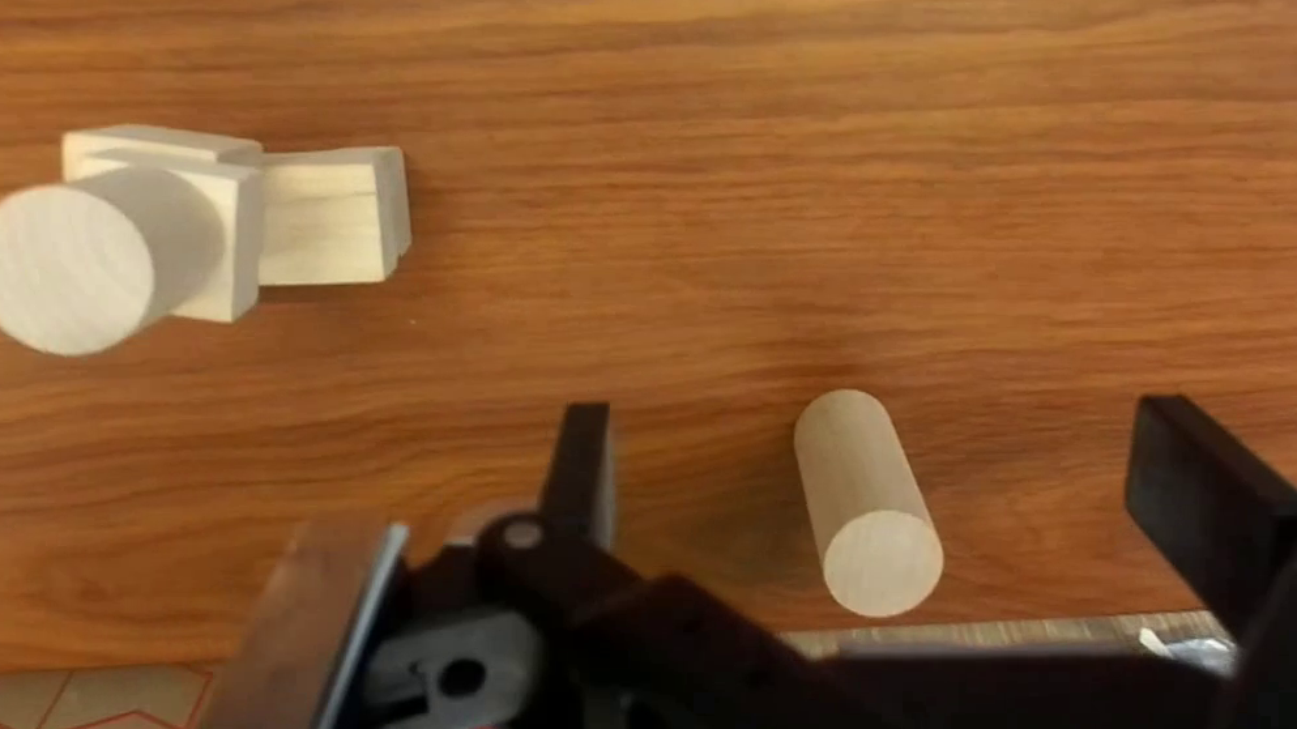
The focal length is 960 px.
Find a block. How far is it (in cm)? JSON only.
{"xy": [340, 220], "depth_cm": 23.2}
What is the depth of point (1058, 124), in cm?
28.2
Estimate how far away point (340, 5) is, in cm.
25.9
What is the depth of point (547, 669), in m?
0.111
